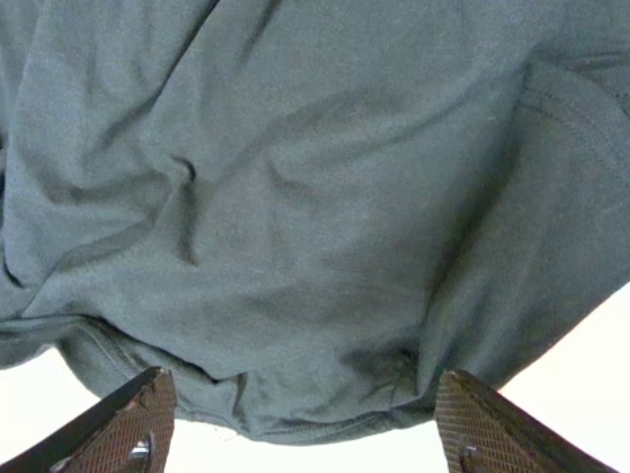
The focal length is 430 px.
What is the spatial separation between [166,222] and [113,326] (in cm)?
8.4

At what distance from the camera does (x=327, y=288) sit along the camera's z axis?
23.5 centimetres

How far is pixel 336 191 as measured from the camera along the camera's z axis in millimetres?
220

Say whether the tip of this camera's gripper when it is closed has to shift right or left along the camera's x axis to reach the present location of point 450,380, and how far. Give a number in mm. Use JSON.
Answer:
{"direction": "right", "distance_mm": 31}

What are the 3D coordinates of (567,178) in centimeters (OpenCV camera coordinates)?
(11.2, -2.6, 19.0)

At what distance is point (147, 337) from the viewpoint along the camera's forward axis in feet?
0.855

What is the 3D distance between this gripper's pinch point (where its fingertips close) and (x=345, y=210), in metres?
0.136

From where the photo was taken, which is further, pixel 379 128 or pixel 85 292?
pixel 85 292

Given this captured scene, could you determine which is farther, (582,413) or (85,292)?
(85,292)

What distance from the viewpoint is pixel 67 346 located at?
27.5cm

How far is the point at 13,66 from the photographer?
0.253 m

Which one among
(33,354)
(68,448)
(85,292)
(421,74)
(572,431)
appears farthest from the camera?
(33,354)

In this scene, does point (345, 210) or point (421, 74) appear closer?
point (421, 74)

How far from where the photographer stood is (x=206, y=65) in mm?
220

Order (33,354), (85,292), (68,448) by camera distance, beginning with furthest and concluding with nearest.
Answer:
(33,354) > (85,292) > (68,448)

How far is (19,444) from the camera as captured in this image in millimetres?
345

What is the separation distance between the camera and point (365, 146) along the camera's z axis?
209 millimetres

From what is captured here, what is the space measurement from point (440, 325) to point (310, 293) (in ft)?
0.231

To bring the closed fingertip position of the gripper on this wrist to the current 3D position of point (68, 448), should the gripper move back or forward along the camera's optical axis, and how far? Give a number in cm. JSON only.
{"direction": "back", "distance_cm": 3.7}

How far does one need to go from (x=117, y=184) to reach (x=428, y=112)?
0.179m

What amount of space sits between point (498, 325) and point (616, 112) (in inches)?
4.16

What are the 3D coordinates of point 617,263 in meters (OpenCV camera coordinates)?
(0.135, 0.012, 0.192)

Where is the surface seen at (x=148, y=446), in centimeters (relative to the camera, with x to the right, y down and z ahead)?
(-3.2, 4.1, 8.2)

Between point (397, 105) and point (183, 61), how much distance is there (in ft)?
0.374

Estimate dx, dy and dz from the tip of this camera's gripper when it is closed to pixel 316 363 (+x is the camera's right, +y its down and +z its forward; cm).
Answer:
(0.4, 3.8, 14.9)

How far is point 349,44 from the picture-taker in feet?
0.673

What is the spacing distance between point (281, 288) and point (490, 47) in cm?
15.6
